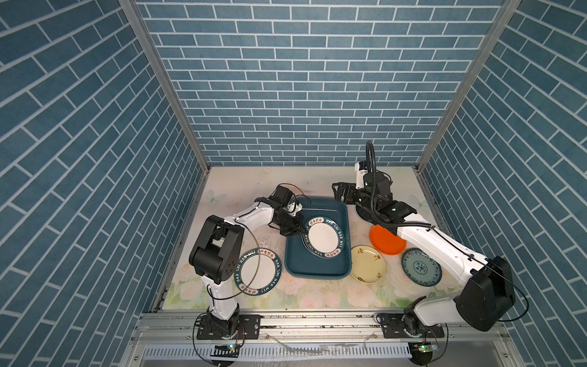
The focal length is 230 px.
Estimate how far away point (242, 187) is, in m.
1.163
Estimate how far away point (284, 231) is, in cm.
84.9
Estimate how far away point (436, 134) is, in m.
1.100
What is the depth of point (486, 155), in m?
0.830
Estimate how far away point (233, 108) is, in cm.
101.8
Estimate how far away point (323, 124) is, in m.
1.079
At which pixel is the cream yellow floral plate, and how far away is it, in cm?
(369, 265), 89.0 cm
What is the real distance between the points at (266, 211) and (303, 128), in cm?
57.6
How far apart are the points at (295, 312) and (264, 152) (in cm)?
78.8
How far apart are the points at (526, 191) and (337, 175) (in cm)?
74.0
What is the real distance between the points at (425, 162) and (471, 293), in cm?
95.9
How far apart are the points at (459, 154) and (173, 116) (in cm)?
126.3
